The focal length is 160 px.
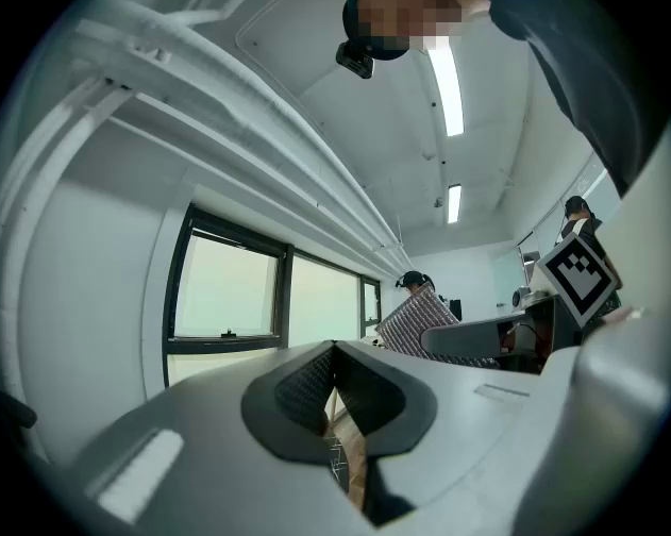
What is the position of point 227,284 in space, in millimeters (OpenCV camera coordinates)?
(-797, 125, 1047)

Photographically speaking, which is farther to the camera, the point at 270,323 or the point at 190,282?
the point at 270,323

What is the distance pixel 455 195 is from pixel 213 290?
3309mm

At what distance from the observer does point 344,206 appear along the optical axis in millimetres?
1288

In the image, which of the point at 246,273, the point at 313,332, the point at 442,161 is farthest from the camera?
the point at 442,161

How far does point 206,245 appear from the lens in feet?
3.085

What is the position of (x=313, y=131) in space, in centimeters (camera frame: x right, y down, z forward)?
(-11.4, -71.0, 67.5)

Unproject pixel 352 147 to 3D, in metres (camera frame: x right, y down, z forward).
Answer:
(0.237, -1.639, 1.862)

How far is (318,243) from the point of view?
1477 mm

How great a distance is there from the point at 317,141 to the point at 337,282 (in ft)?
5.773

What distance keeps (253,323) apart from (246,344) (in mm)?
184

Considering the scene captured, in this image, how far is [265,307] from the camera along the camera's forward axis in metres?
1.295

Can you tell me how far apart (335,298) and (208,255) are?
5.143ft

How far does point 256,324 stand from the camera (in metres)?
1.205

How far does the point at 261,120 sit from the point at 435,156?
2.487m

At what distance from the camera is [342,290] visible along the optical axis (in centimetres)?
233.0

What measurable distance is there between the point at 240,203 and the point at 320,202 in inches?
22.61

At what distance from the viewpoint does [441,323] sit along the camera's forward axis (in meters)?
0.138

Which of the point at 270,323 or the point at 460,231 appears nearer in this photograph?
the point at 270,323

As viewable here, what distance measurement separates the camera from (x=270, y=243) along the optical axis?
1339mm

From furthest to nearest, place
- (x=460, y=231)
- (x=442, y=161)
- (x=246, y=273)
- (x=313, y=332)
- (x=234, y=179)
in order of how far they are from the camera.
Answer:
(x=460, y=231)
(x=442, y=161)
(x=313, y=332)
(x=246, y=273)
(x=234, y=179)

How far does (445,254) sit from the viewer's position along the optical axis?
138.10 inches
